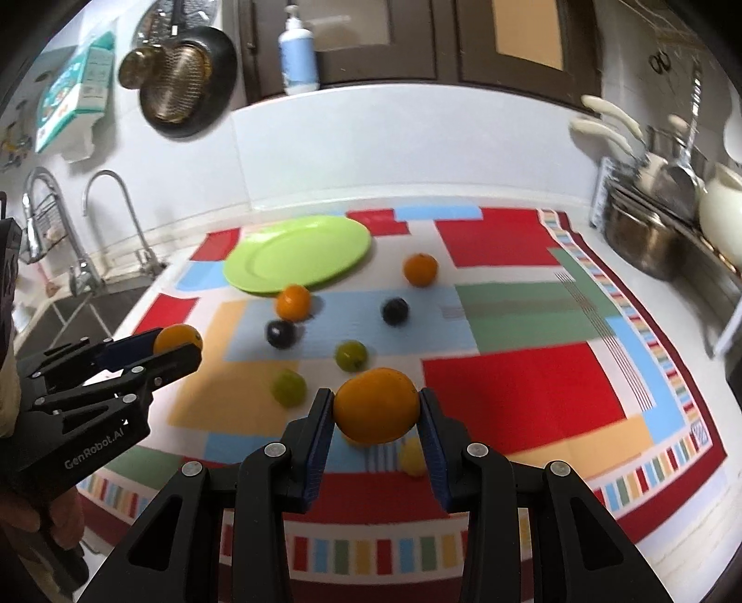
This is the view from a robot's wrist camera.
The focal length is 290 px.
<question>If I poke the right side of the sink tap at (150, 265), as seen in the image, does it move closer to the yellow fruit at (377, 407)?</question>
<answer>no</answer>
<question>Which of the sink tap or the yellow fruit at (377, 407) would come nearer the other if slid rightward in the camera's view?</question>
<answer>the sink tap</answer>
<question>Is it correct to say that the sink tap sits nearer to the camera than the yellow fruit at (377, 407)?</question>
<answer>no</answer>
